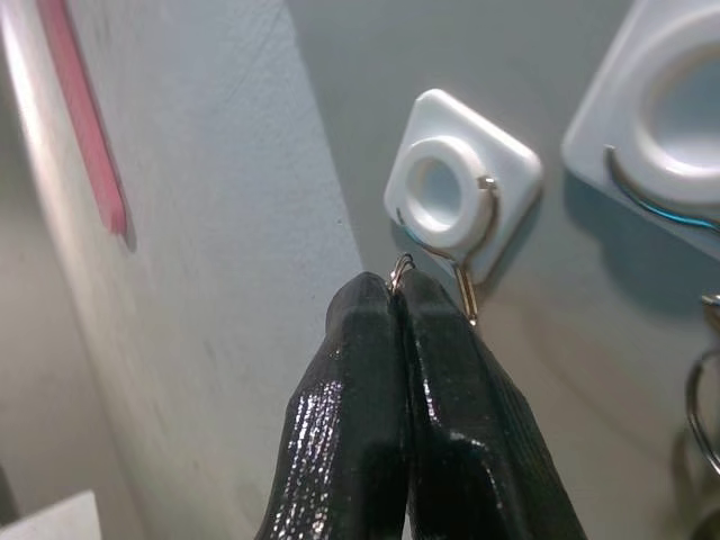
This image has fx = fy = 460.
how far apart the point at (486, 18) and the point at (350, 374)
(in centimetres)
8 centimetres

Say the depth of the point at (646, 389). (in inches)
4 inches

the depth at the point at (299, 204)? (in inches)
8 inches

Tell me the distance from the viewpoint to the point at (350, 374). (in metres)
0.06 metres

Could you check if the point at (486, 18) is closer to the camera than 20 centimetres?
yes

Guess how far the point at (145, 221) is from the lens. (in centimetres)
42 centimetres

